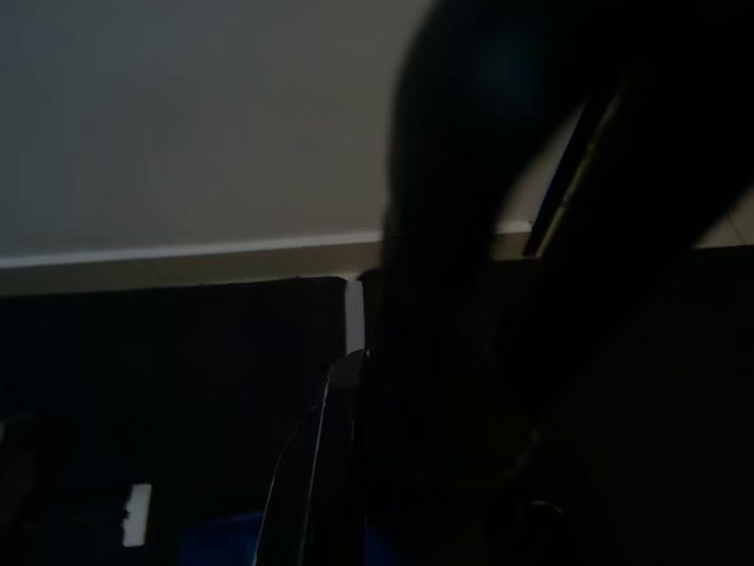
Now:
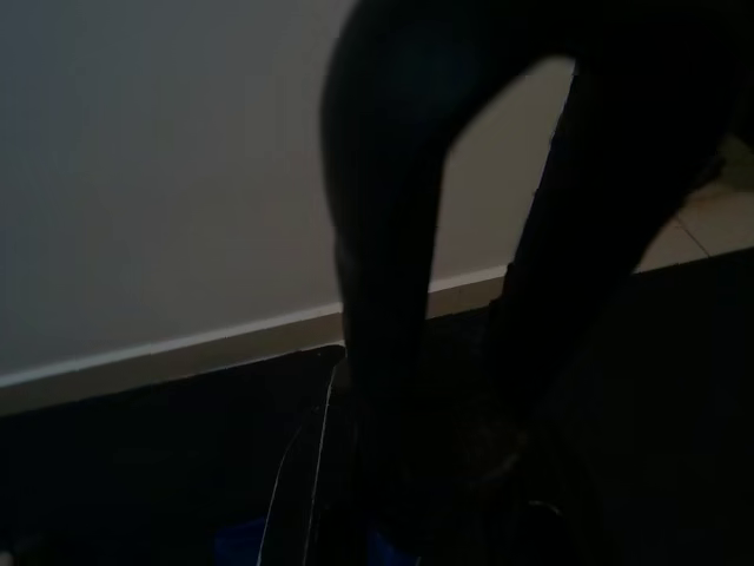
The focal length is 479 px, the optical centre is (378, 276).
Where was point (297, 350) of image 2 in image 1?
[297, 276]
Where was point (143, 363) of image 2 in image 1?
[144, 266]
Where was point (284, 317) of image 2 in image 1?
[286, 241]
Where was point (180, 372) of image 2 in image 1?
[180, 280]
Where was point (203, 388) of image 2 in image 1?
[200, 299]
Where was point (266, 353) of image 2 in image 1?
[266, 274]
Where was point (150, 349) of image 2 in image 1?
[151, 253]
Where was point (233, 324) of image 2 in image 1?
[235, 241]
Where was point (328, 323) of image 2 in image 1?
[332, 253]
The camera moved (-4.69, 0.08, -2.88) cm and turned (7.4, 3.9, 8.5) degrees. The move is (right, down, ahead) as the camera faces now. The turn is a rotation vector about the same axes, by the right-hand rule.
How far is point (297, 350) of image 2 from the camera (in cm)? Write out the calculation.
Same point in image 1: (297, 276)
Lens distortion: small
Without the rotation = (297, 276) rotated by (-7.4, -3.9, -8.5) degrees = (268, 353)
Shift in x = 268 - 297 = -29 px
Pixels from centre = 268 - 378 = -110 px
Depth = (focal length * move right - pixels from centre * move ahead) / shift = (479 * (-4.69) - (-110) * (-2.88)) / (-29) = (-2246.51 - 316.8) / (-29) = -2563.31 / (-29) = 88.4 cm
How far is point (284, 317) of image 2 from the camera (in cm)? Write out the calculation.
Same point in image 1: (286, 241)
Lens distortion: small
Without the rotation = (286, 241) rotated by (-7.4, -3.9, -8.5) degrees = (252, 319)
Shift in x = 252 - 284 = -32 px
Pixels from centre = 252 - 378 = -126 px
Depth = (focal length * move right - pixels from centre * move ahead) / shift = (479 * (-4.69) - (-126) * (-2.88)) / (-32) = (-2246.51 - 362.88) / (-32) = -2609.39 / (-32) = 81.5 cm
